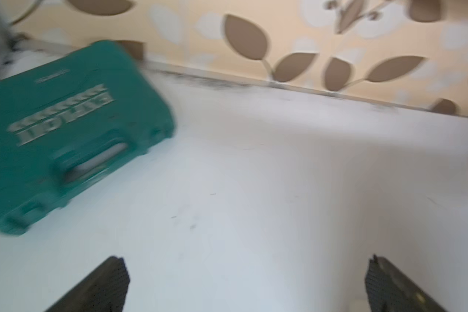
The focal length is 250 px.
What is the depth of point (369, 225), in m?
0.434
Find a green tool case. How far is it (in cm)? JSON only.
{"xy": [38, 131], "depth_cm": 32.0}
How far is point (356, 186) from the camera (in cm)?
46.8
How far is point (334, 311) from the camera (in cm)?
35.5
